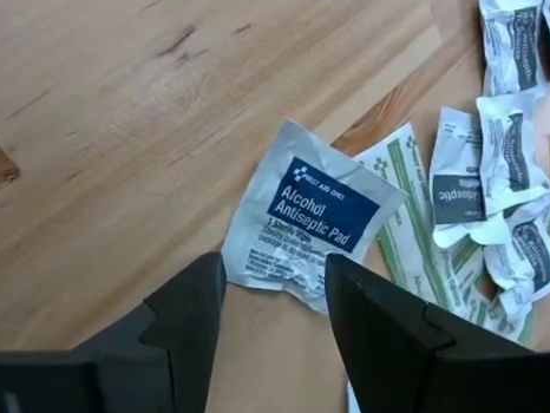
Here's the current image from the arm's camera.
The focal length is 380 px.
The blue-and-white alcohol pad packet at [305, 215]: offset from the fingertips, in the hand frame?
right 9 mm; up 12 mm; forward 14 mm
